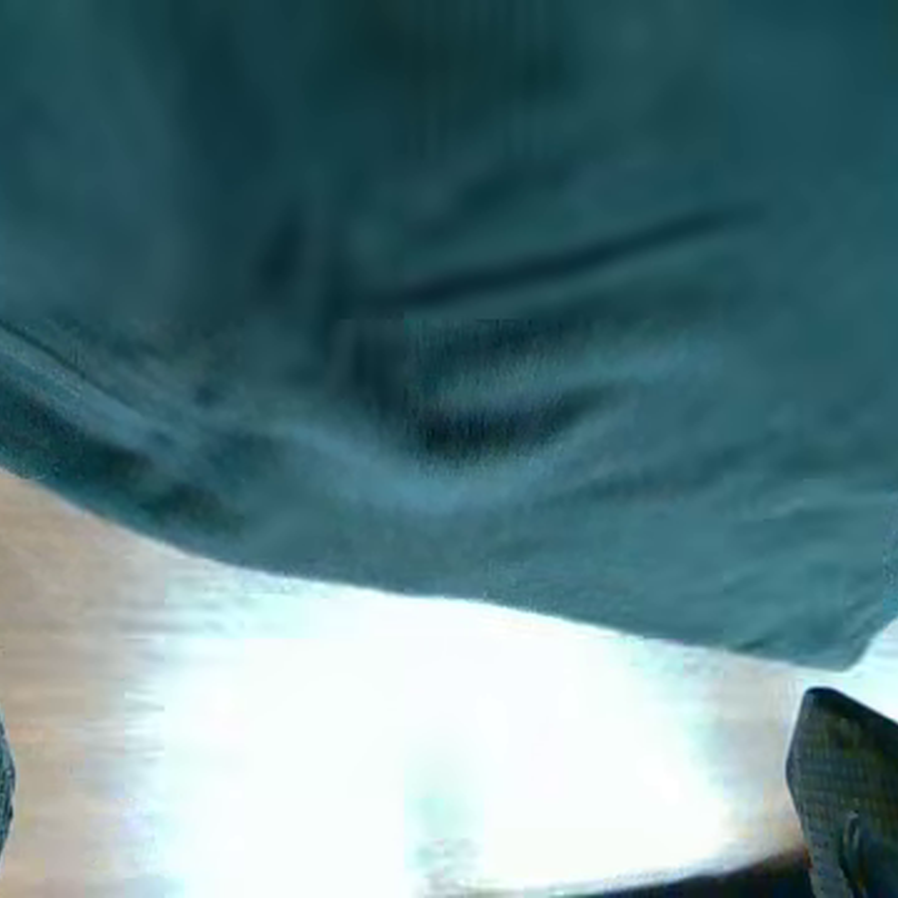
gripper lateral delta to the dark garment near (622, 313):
0.039 m to the right
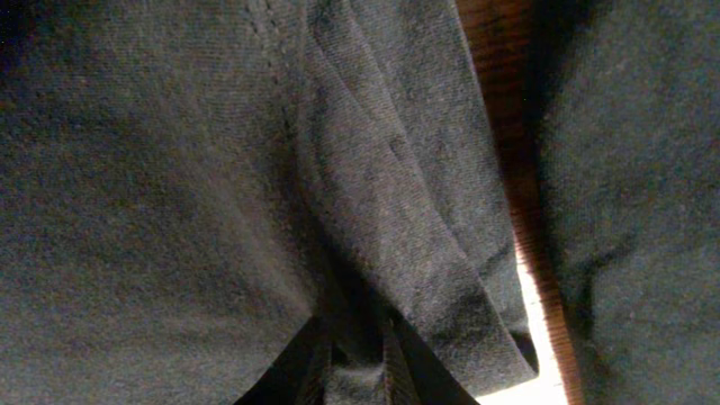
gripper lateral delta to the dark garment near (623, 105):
0.043 m to the right
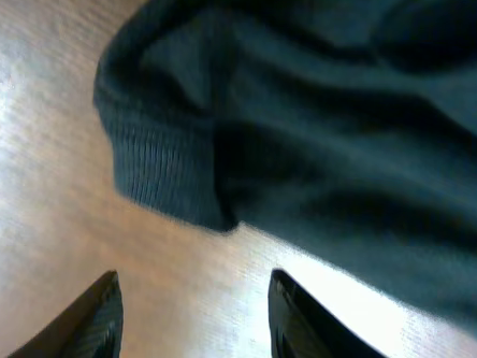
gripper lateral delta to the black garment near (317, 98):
0.038 m to the right
